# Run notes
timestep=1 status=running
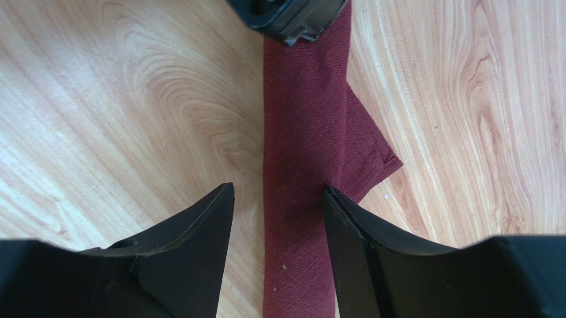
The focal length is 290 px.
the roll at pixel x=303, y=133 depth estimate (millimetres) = 150
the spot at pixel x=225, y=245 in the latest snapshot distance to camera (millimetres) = 130
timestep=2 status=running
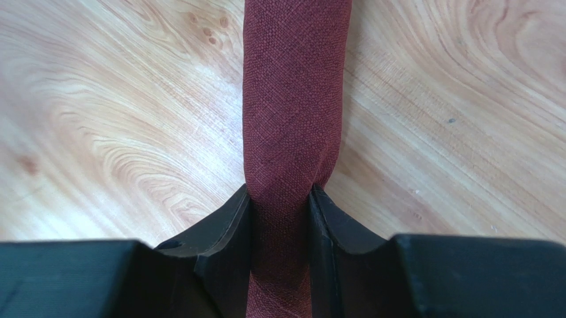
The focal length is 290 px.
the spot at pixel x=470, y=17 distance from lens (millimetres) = 124
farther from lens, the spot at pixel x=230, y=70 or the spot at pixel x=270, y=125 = spot at pixel x=230, y=70
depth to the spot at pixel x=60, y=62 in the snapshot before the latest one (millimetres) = 125
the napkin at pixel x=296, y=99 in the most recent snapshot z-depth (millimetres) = 121
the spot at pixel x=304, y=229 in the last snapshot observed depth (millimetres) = 130
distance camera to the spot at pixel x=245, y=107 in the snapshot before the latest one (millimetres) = 160
